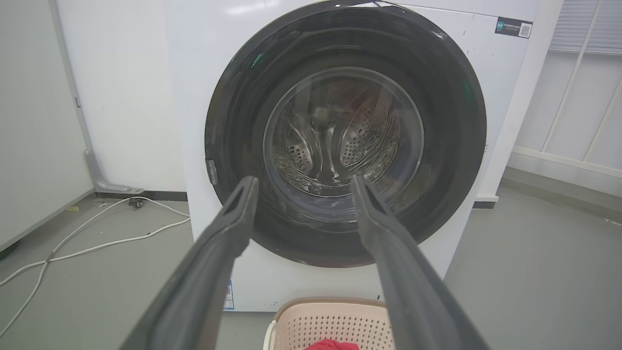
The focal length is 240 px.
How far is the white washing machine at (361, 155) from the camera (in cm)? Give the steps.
True size ≈ 55.4 cm
Endpoints: (183, 155), (485, 155)
Size in pixels = 485 − 183 = 302 px
Depth = focal length × true size ÷ size in pixels = 240 × 55.4 ÷ 302 = 44.0 cm
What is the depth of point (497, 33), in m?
0.38
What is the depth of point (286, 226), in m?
0.50
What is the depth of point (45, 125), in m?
0.83
